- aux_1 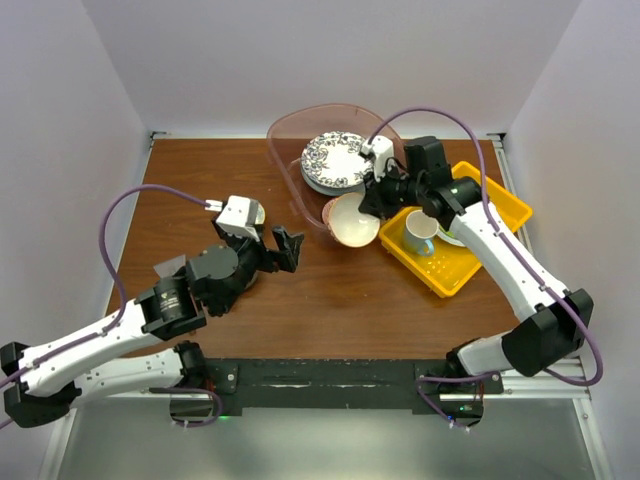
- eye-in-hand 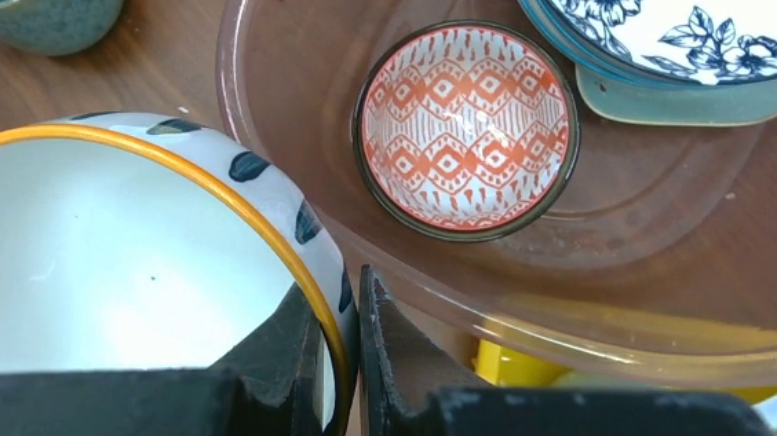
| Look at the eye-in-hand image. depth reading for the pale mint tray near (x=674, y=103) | 33 centimeters. |
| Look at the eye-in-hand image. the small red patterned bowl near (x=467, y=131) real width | 13 centimeters. |
